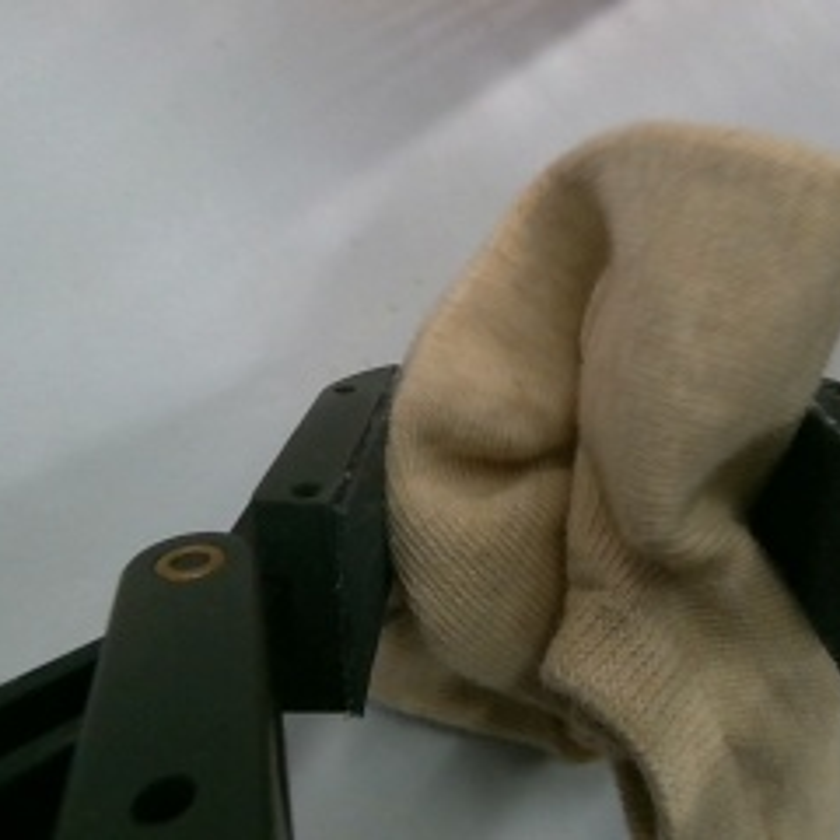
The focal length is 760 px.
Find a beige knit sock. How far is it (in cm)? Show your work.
Location: (596, 635)
Endpoints: (605, 755), (660, 124)
Apparent size = sqrt((660 - 605)^2 + (755 - 124)^2) = 633 px
True size: about 6.4 cm
Distance = focal length * true size / apparent size = 760 * 6.4 / 633 = 7.7 cm
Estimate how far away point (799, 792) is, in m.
0.081
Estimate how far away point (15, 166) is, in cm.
10.0
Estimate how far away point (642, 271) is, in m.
0.073
